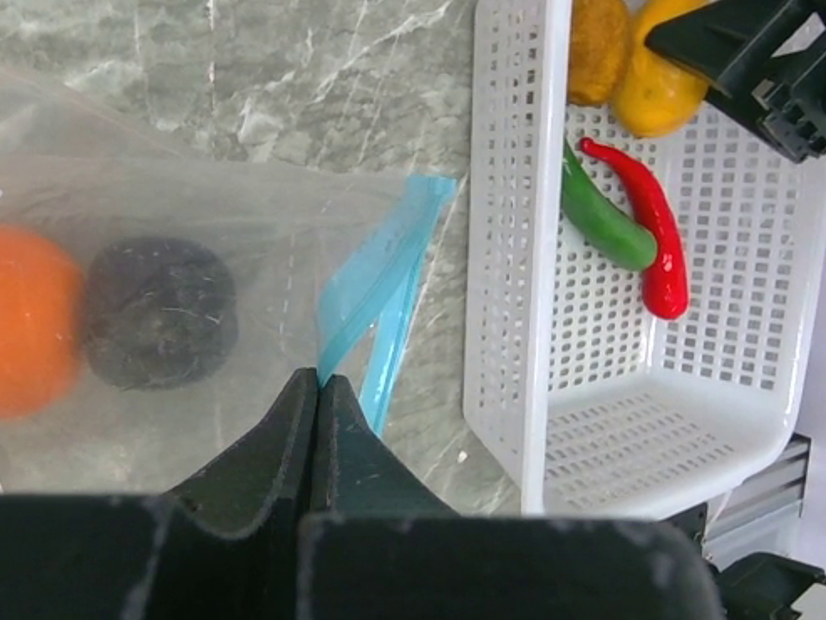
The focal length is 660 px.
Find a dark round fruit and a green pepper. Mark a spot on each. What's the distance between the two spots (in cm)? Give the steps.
Dark round fruit: at (161, 310), depth ≈ 33.3 cm
Green pepper: at (605, 213), depth ≈ 43.0 cm
Offset across the image ≈ 27.1 cm
Depth offset = 43.0 − 33.3 = 9.7 cm
Distance = √(offset across the image² + depth offset²) = √(27.1² + 9.7²) = 28.8 cm
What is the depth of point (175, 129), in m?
0.320
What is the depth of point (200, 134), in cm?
32.6
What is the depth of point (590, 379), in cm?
50.2
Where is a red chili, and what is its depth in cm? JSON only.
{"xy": [664, 255], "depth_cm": 46.9}
